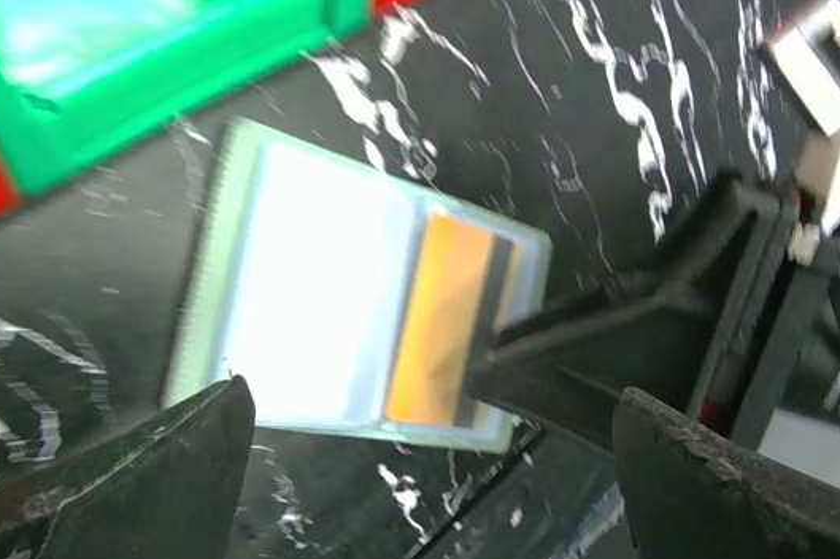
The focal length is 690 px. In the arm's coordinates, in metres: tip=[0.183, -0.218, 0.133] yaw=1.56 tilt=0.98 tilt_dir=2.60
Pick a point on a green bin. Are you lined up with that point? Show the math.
Green bin: pixel (105, 21)
Going straight down, the gripper lands at: (241, 340)
Error right in the image ≈ -0.039 m
Error up in the image ≈ 0.101 m
Image right, in the arm's axes = (cos(yaw), sin(yaw)) = (cos(1.56), sin(1.56)) = (0.011, 1.000)
Image up, in the arm's axes = (-sin(yaw), cos(yaw)) = (-1.000, 0.011)
Move = error right × image right + error up × image up = -0.039 × (0.011, 1.000) + 0.101 × (-1.000, 0.011) = (-0.101, -0.038) m
Target = tip + move = (0.183, -0.218) + (-0.101, -0.038) = (0.082, -0.256) m
Length of the move = √((-0.101)² + (-0.038)²) = 0.108 m
Lined up (within 0.02 m)? 0.108 ≥ 0.02, so no
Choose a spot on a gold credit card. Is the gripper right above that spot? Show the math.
Gold credit card: pixel (466, 278)
Going straight down, the gripper lands at: (241, 340)
Error right in the image ≈ 0.098 m
Error up in the image ≈ 0.020 m
Image right, in the arm's axes = (cos(yaw), sin(yaw)) = (cos(1.56), sin(1.56)) = (0.011, 1.000)
Image up, in the arm's axes = (-sin(yaw), cos(yaw)) = (-1.000, 0.011)
Move = error right × image right + error up × image up = 0.098 × (0.011, 1.000) + 0.020 × (-1.000, 0.011) = (-0.019, 0.098) m
Target = tip + move = (0.183, -0.218) + (-0.019, 0.098) = (0.164, -0.120) m
Length of the move = √((-0.019)² + 0.098²) = 0.100 m
Lined up (within 0.02 m)? 0.100 ≥ 0.02, so no
